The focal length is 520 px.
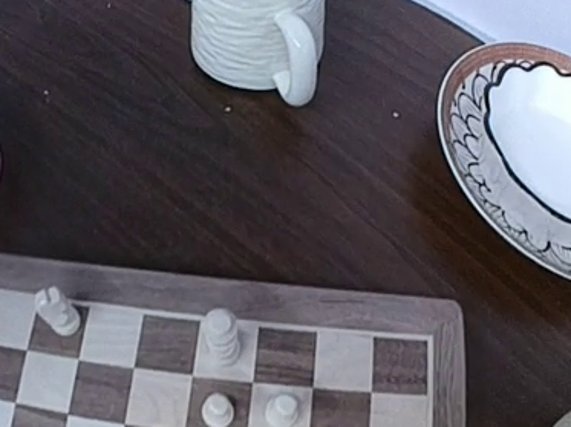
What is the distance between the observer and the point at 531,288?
1.044 ft

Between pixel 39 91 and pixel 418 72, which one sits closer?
pixel 39 91

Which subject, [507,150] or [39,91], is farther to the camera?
[39,91]

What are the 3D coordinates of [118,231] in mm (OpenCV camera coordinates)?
(-104, 11, 314)

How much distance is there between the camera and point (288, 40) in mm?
311

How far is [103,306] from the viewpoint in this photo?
26.4 cm

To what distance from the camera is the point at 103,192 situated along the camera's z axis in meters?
0.33

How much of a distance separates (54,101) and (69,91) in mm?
15

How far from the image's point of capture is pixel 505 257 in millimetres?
328

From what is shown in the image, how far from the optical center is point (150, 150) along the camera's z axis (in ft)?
1.13

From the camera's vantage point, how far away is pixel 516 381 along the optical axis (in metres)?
0.29

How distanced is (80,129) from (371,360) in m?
0.25

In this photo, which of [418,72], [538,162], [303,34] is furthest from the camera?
[418,72]

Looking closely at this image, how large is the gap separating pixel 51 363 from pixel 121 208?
0.373ft

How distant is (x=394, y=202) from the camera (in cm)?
34.1

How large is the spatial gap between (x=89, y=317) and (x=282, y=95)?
196mm

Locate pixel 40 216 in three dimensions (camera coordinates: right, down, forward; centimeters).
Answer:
(-16.0, 0.1, 31.4)

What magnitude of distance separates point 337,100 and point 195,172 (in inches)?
4.75

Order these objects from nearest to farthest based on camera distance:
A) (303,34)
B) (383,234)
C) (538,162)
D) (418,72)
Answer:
1. (303,34)
2. (383,234)
3. (538,162)
4. (418,72)

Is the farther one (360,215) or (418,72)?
(418,72)

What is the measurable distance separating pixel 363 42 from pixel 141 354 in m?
0.30

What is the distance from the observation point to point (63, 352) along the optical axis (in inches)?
9.81

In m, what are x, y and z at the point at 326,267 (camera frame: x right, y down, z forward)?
(0.025, 0.032, 0.314)
